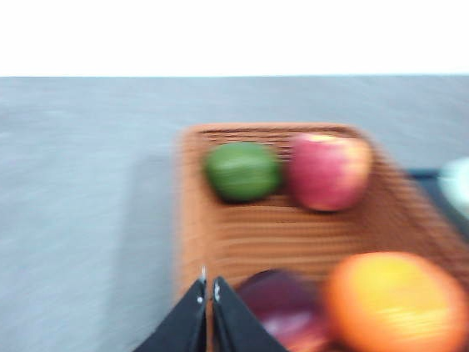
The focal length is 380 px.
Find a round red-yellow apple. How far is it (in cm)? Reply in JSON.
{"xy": [329, 166], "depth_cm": 33.1}
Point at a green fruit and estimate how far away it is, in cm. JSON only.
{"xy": [241, 170], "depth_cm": 35.1}
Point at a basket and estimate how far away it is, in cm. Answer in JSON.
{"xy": [241, 240], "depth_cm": 34.0}
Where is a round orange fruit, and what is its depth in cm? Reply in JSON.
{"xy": [397, 309], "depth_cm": 21.5}
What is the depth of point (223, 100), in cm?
62.1
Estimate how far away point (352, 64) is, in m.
0.71
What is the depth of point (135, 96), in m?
0.63
